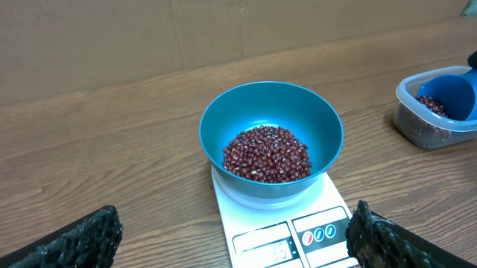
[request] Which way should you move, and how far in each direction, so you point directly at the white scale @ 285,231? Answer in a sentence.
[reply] The offset is 5.5 centimetres to the right and 15.3 centimetres down.
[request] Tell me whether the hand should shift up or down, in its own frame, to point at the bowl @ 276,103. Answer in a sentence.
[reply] For pointing at the bowl @ 276,103, the required vertical shift in gripper coordinates is down.
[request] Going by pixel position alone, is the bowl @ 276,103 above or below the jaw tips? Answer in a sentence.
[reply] The bowl @ 276,103 appears above the jaw tips in the image.
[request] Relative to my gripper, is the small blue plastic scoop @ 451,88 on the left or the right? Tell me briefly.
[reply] Right, I think.
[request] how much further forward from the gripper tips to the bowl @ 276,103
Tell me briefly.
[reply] Looks like 27.1 centimetres.
